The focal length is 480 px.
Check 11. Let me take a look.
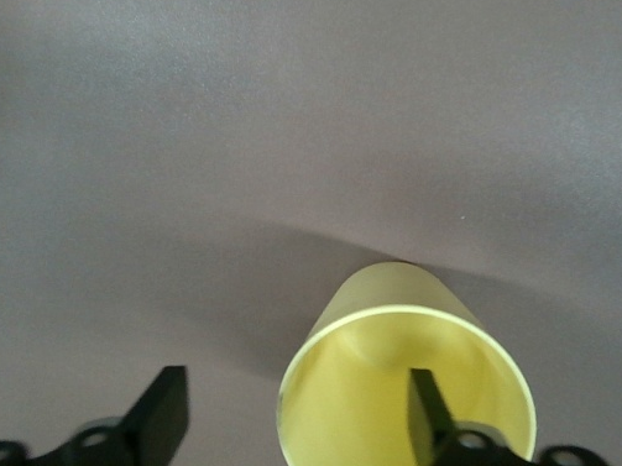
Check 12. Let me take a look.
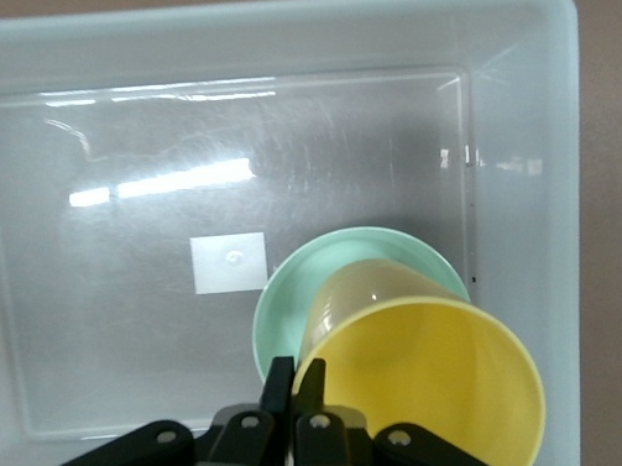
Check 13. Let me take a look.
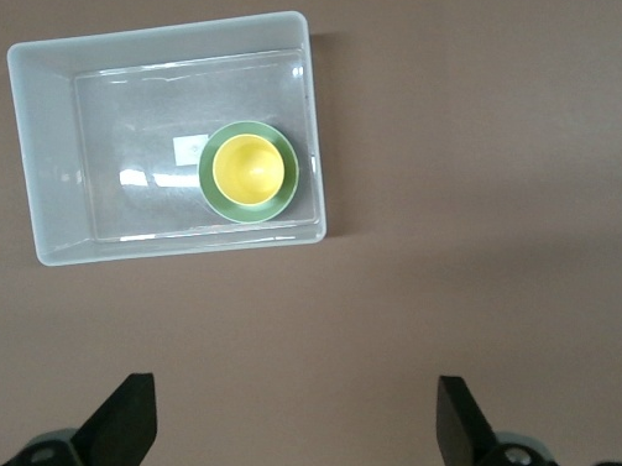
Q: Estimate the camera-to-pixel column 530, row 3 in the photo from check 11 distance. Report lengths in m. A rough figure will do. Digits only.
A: 0.18
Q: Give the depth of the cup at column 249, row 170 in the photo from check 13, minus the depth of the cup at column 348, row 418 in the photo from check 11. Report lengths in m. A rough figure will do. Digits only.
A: 0.39
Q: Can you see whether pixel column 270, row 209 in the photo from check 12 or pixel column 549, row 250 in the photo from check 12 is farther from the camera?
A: pixel column 270, row 209 in the photo from check 12
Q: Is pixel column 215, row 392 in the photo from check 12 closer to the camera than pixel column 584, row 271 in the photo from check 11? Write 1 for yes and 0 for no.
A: 0
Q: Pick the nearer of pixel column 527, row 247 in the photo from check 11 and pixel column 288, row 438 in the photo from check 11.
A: pixel column 288, row 438 in the photo from check 11
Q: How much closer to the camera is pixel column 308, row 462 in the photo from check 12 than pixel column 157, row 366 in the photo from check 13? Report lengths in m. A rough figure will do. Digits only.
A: 0.55
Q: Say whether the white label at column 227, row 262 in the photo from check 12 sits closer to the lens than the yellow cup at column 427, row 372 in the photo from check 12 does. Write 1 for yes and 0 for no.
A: 0
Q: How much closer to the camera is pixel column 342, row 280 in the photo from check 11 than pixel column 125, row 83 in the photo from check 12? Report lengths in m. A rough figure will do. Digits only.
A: 0.06
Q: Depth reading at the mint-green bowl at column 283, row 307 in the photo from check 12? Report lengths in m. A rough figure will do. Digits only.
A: 0.28
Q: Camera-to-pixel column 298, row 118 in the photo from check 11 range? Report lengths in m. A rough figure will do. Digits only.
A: 0.20
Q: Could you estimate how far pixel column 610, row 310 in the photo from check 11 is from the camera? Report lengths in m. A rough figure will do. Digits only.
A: 0.20
